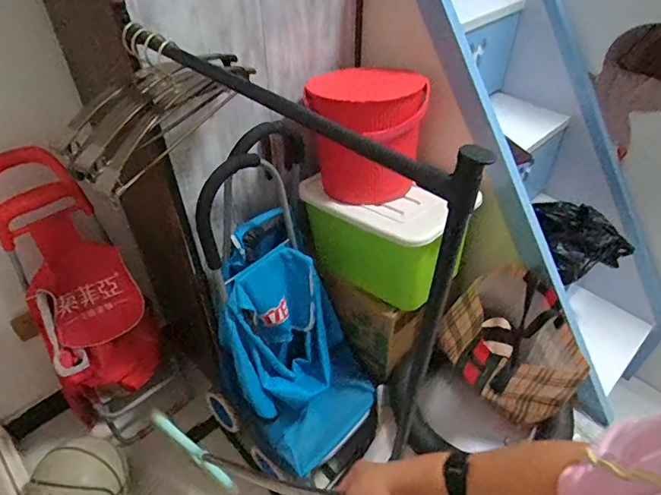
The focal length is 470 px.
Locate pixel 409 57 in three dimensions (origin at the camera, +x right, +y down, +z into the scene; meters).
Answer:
(0.195, -0.469, 1.161)

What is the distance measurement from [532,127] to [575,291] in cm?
56.8

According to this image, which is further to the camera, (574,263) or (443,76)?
(574,263)

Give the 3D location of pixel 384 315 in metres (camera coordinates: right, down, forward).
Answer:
(0.141, 0.176, 1.221)

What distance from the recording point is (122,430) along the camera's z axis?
1.319 m

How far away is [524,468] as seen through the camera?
45.1 centimetres

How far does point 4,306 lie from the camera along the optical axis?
4.192 ft

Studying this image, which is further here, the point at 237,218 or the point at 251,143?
the point at 237,218

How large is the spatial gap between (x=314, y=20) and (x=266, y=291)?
2.070ft

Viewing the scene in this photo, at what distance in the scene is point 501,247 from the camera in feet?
3.877

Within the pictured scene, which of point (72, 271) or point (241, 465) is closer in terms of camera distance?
point (72, 271)

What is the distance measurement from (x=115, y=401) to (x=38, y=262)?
0.450 metres

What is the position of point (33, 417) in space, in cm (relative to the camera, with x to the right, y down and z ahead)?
(-90.8, 52.2, 144.4)

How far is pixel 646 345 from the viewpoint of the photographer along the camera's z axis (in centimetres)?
163.1

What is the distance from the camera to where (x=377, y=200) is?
3.563 feet

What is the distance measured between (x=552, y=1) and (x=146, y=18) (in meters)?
1.022

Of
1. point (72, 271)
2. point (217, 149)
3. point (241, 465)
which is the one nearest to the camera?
point (217, 149)

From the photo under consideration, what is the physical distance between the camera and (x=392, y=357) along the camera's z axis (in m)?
1.257

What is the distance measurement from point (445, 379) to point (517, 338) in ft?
0.686

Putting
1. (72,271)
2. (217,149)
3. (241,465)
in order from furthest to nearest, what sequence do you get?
(241,465)
(72,271)
(217,149)

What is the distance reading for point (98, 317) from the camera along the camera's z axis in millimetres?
1219

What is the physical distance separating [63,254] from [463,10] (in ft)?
4.746

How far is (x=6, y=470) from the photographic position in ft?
4.146
